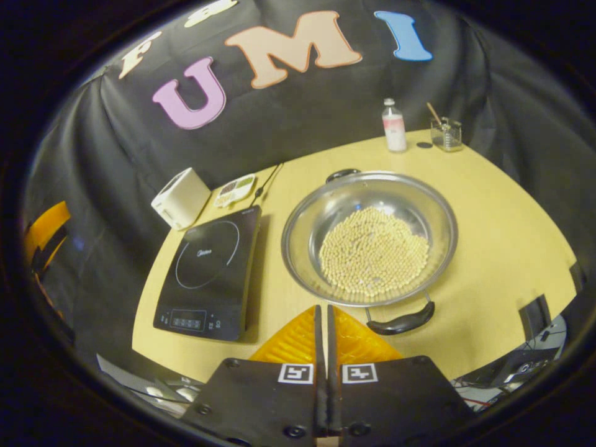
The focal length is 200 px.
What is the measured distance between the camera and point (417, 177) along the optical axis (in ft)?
1.348

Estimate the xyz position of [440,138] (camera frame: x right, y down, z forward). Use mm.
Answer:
(422, -303, 442)

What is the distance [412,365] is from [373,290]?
22.5cm

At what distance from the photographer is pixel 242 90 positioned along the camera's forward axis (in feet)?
1.678

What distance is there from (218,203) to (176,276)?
1.166 ft

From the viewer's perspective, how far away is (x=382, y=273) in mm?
280

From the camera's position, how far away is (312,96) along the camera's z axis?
53.5 centimetres

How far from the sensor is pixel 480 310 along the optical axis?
16.5 cm

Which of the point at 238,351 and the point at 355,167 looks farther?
the point at 355,167

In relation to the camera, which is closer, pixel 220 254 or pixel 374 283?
pixel 374 283

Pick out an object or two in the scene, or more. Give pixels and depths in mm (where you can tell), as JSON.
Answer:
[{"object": "small bottle", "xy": [394, 126], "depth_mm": 457}, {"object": "small divided dish", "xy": [236, 190], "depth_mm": 687}, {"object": "induction cooktop", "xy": [208, 274], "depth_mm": 358}, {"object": "table", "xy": [501, 248]}, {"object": "pot", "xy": [369, 239], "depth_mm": 337}, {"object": "white toaster", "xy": [180, 198], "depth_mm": 627}]

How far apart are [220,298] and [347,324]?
26.5cm

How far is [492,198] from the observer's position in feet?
0.889

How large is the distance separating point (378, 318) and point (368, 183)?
27.2 cm

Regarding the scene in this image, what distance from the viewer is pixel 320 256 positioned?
35.3 centimetres

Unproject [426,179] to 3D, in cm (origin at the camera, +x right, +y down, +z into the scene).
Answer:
(30.1, -12.2, 39.4)

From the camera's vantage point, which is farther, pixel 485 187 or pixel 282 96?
pixel 282 96

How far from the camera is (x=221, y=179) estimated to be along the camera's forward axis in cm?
78.2
